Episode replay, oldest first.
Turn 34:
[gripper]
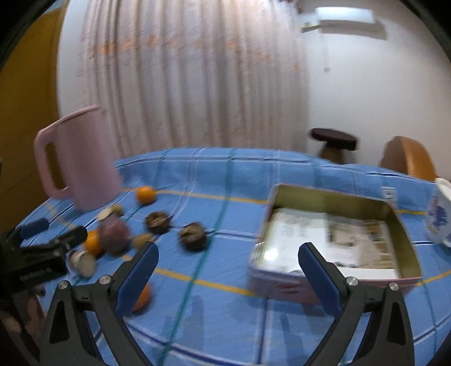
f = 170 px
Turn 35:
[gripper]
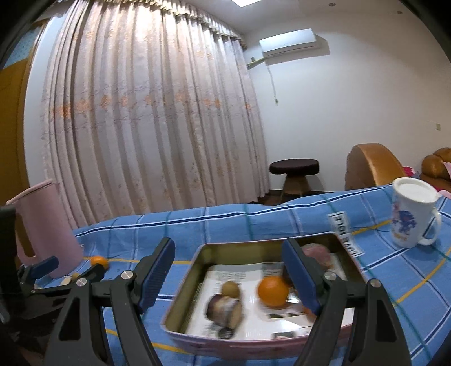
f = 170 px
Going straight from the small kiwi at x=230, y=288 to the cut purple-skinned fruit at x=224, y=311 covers 0.040 metres.
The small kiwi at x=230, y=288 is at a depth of 0.181 metres.
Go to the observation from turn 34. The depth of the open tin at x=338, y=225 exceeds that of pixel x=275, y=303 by 0.079 metres.
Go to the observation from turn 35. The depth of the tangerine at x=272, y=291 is 0.161 metres.
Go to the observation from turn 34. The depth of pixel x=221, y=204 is 0.282 metres.
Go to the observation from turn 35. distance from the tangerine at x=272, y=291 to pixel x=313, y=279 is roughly 0.113 metres
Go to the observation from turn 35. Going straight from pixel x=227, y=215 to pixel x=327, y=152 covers 2.256 metres.
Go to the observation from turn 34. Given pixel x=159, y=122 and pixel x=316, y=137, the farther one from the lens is pixel x=316, y=137.
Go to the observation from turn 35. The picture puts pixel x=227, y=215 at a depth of 0.302 metres.
